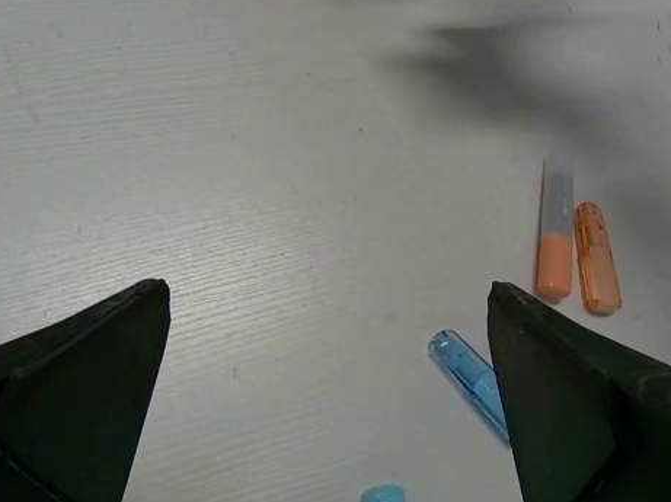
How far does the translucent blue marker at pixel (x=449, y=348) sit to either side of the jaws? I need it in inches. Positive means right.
2.8
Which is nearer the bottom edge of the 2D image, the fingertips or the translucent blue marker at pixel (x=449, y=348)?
the translucent blue marker at pixel (x=449, y=348)
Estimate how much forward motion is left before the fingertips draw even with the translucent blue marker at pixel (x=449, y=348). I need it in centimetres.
9.1
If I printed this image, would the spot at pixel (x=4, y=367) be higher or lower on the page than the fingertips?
lower
